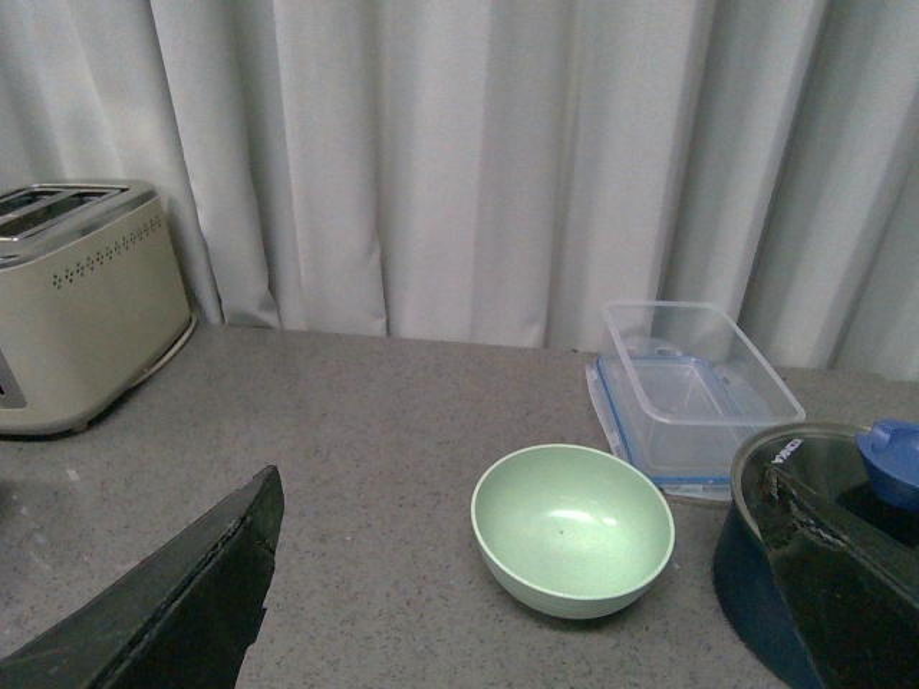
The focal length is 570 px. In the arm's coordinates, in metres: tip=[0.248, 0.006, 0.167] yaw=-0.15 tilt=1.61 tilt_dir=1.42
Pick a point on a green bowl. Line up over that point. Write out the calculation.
Green bowl: at (573, 527)
Spot straight below the gripper: below the image
Error right in the image ≈ 0.073 m
Error up in the image ≈ 0.244 m
Image right, in the arm's axes = (cos(yaw), sin(yaw)) = (cos(-0.15), sin(-0.15)) = (0.989, -0.149)
Image up, in the arm's axes = (-sin(yaw), cos(yaw)) = (0.149, 0.989)
Move = error right · image right + error up · image up = 0.073 · (0.989, -0.149) + 0.244 · (0.149, 0.989) = (0.109, 0.230) m
Goal = tip + move = (0.248, 0.006) + (0.109, 0.230) = (0.357, 0.236) m
Length of the move = √(0.109² + 0.230²) = 0.255 m
Lined up to begin with (within 0.02 m)? 0.255 ≥ 0.02, so no
